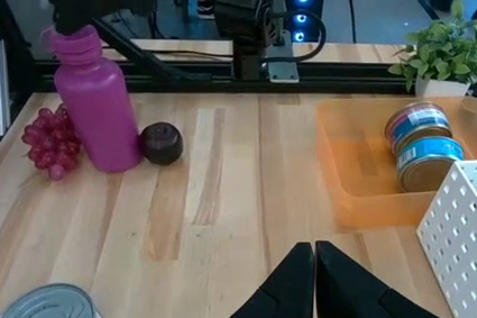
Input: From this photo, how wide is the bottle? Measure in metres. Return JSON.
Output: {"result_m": 0.071}
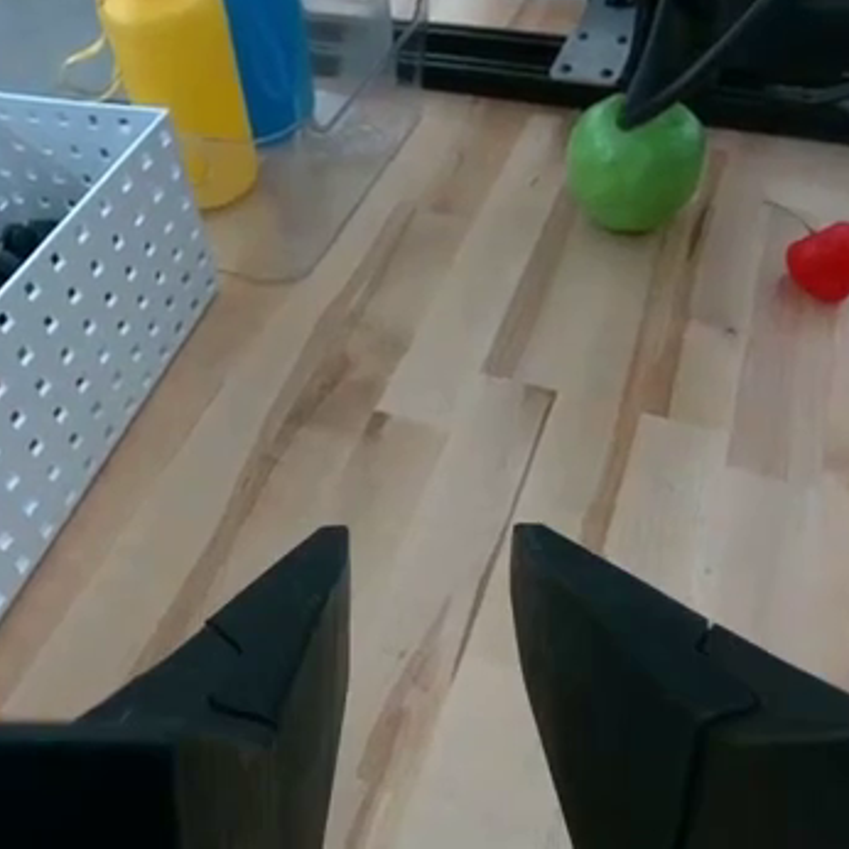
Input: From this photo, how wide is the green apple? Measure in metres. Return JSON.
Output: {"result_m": 0.078}
